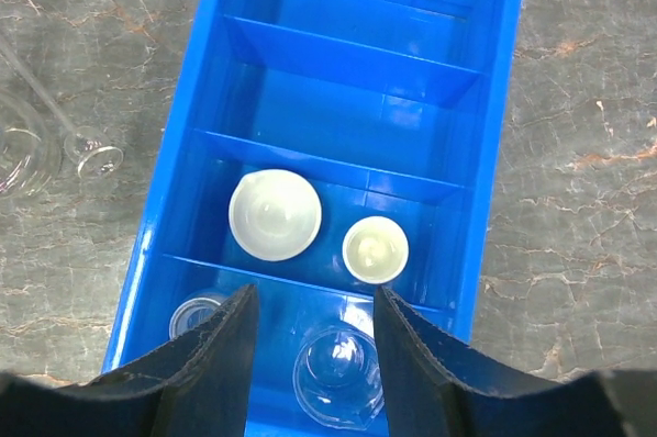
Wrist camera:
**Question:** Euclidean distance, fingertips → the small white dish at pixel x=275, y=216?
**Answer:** approx. 0.164 m

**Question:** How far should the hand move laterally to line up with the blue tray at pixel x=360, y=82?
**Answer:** right by 0.035 m

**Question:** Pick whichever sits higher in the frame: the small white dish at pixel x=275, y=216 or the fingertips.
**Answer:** the small white dish at pixel x=275, y=216

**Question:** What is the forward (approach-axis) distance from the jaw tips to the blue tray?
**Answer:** approx. 0.229 m

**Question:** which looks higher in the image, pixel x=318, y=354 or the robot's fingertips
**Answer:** the robot's fingertips

